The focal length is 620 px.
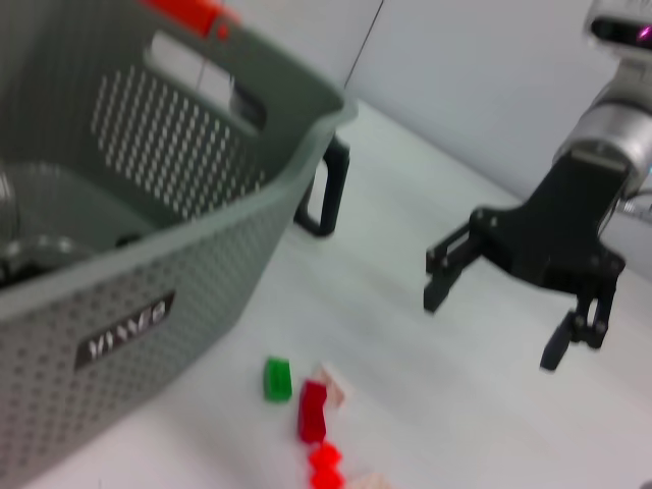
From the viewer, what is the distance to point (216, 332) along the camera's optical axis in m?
0.418

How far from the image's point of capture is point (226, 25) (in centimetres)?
42.7

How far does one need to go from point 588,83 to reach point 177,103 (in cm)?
61.4

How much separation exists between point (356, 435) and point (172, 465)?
13.2 cm

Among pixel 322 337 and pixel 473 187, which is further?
pixel 473 187

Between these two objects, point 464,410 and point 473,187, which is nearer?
point 464,410

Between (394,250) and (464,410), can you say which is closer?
(464,410)

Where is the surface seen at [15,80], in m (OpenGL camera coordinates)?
(-0.224, 0.124, -0.463)

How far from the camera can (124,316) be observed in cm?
28.0

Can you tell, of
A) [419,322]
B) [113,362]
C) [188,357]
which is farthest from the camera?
[419,322]

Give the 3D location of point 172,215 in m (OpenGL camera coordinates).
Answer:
(-0.119, 0.027, -0.503)

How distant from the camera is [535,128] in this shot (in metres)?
0.896

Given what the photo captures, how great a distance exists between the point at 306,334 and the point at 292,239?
129mm

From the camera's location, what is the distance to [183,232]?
0.270 metres

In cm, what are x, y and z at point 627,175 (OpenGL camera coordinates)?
(18.9, 4.5, -38.5)

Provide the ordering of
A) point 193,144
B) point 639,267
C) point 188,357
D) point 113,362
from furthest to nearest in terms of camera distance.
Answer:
1. point 639,267
2. point 193,144
3. point 188,357
4. point 113,362

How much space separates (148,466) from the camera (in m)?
0.353

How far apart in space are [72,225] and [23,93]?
0.105 metres

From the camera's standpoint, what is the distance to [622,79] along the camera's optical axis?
1.338 feet

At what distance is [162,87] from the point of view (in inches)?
18.38

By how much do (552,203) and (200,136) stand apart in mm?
252

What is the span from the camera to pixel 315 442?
1.351 ft

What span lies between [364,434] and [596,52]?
0.647 m
